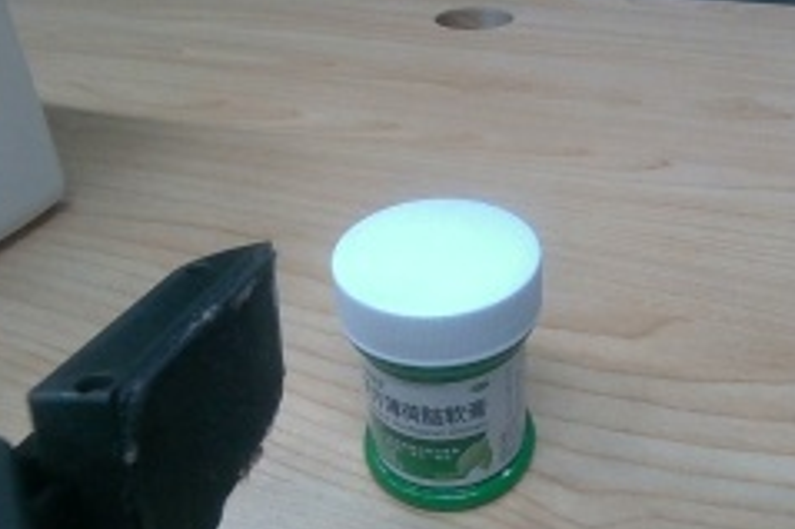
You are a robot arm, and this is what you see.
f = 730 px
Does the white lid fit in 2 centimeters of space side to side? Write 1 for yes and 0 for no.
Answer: 0
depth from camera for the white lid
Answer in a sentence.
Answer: The depth is 13.6 centimeters.
